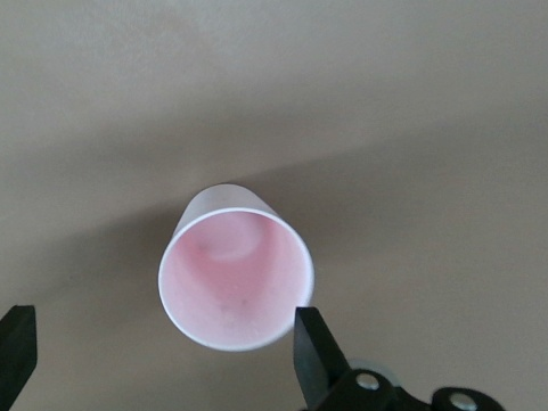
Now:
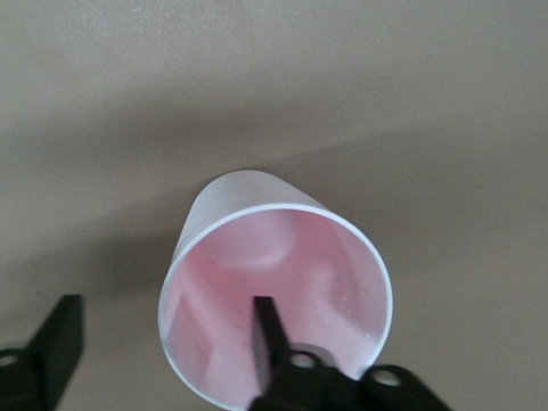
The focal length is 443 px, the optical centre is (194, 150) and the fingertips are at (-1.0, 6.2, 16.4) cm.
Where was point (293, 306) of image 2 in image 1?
[257, 283]
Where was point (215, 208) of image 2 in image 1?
[198, 210]
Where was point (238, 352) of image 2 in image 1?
[218, 314]
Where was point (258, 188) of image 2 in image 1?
[227, 198]
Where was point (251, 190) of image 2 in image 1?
[222, 199]
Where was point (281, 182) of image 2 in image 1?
[249, 193]
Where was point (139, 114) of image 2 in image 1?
[139, 138]
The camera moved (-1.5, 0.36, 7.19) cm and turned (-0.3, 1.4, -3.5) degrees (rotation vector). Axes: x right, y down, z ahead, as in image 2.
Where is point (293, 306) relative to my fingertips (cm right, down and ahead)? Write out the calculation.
Same point in image 1: (257, 283)
Lens distortion: small
With the camera's turn undone = (257, 283) rotated by (0.3, -1.4, 3.5) degrees = (238, 283)
Parallax in x = 238 − 293 = -55 px
Pixels from centre = 238 − 194 = 44 px
Depth = (focal length × move right − pixels from centre × move ahead) ÷ parallax = (443 × (-1.5) − 44 × 7.19) ÷ (-55) = (-664.5 − 316.36) ÷ (-55) = -980.86 ÷ (-55) = 17.8 cm
Right of the camera = (x − centre x) × depth ÷ focal length = (293 − 194) × 17.8 ÷ 443 = 4.0 cm
Down from the camera = (y − centre y) × depth ÷ focal length = (306 − 150) × 17.8 ÷ 443 = 6.3 cm
Offset = (right, down, depth) − fingertips = (4.0, 6.3, 17.8) − (-1.0, 6.2, 16.4) = (5.0, 0.1, 1.4) cm
If I closed now, would that point be between the fingertips? no
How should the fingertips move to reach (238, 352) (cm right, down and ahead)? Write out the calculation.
Same point in image 1: (218, 314)
Lens distortion: small
With the camera's turn undone = (218, 314) rotated by (0.3, -1.4, 3.5) degrees = (197, 312)
Parallax in x = 197 − 238 = -41 px
Pixels from centre = 197 − 194 = 3 px
Depth = (focal length × move right − pixels from centre × move ahead) ÷ parallax = (443 × (-1.5) − 3 × 7.19) ÷ (-41) = (-664.5 − 21.57) ÷ (-41) = -686.07 ÷ (-41) = 16.7 cm
Right of the camera = (x − centre x) × depth ÷ focal length = (238 − 194) × 16.7 ÷ 443 = 1.7 cm
Down from the camera = (y − centre y) × depth ÷ focal length = (352 − 150) × 16.7 ÷ 443 = 7.6 cm
Offset = (right, down, depth) − fingertips = (1.7, 7.6, 16.7) − (-1.0, 6.2, 16.4) = (2.7, 1.4, 0.3) cm
If I closed now, would that point be between the fingertips? maybe
